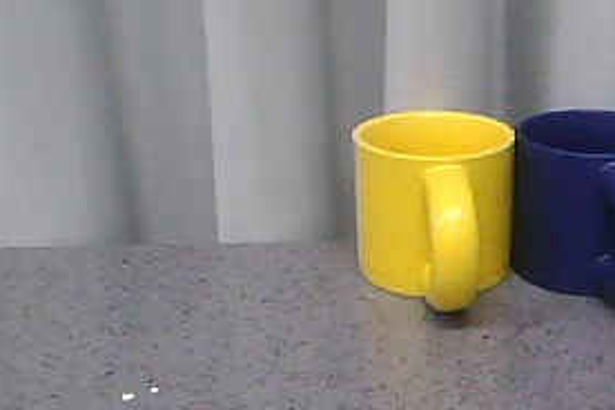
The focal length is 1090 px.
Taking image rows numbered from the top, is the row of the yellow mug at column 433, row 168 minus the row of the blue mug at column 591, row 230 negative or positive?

Negative.

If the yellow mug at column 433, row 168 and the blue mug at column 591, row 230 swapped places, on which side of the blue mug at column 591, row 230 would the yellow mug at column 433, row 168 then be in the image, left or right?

Right.

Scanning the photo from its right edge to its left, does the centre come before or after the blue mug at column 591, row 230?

After.

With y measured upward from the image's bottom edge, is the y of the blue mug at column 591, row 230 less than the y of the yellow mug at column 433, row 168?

Yes.

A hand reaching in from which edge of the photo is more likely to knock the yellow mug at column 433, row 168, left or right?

Right.

